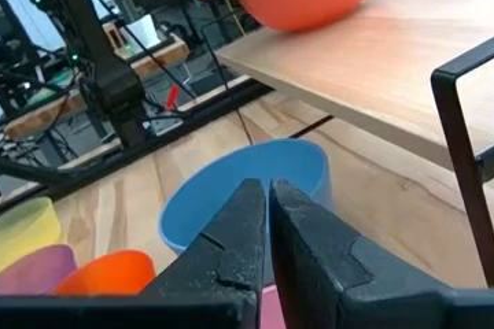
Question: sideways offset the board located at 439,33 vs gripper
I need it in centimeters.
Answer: right by 11.7 centimeters

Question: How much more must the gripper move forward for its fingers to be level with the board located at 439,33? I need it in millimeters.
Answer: 178 millimeters

